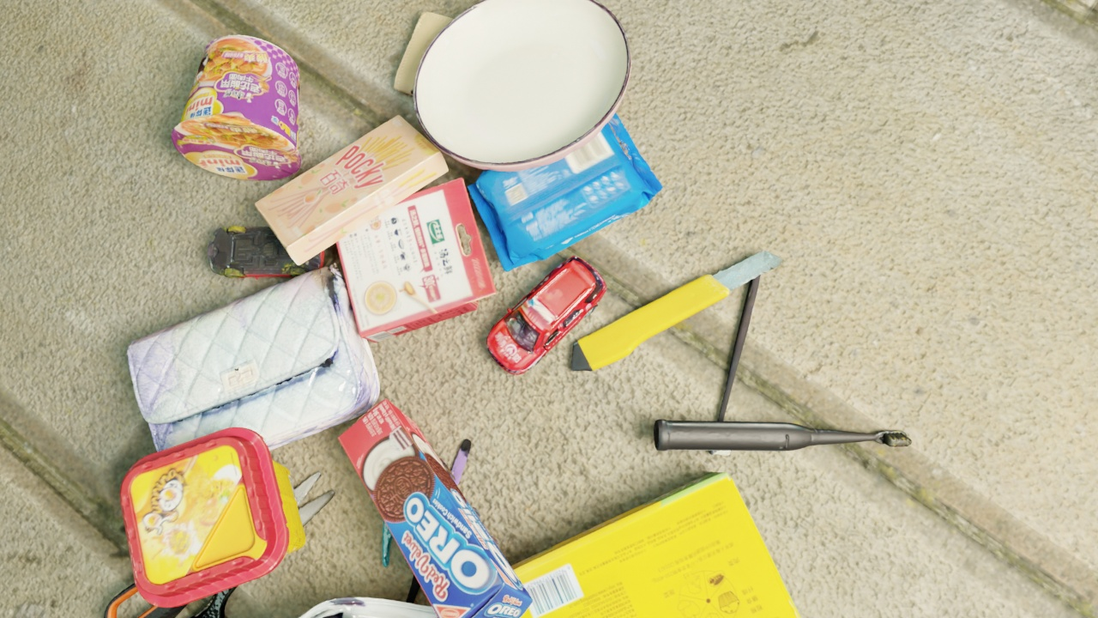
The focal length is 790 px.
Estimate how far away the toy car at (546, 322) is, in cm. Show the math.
Edges: (496, 361), (594, 268)
Actual size across the line of sight ≈ 11.9 cm
Apparent size = √((594 - 496)² + (361 - 268)²) = 135 px
Depth = focal length × actual size / apparent size = 790 × 11.9 / 135 = 69.6 cm
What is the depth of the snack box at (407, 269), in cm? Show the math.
Edges: (344, 280), (482, 239)
Actual size across the line of sight ≈ 12.9 cm
Apparent size = √((482 - 344)² + (280 - 239)²) = 144 px
Depth = focal length × actual size / apparent size = 790 × 12.9 / 144 = 70.8 cm
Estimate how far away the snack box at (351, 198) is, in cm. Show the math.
Edges: (275, 235), (426, 140)
Actual size across the line of sight ≈ 15.9 cm
Apparent size = √((426 - 275)² + (235 - 140)²) = 178 px
Depth = focal length × actual size / apparent size = 790 × 15.9 / 178 = 70.6 cm
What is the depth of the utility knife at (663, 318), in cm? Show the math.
Edges: (571, 364), (777, 256)
Actual size across the line of sight ≈ 20.3 cm
Apparent size = √((777 - 571)² + (364 - 256)²) = 233 px
Depth = focal length × actual size / apparent size = 790 × 20.3 / 233 = 68.8 cm
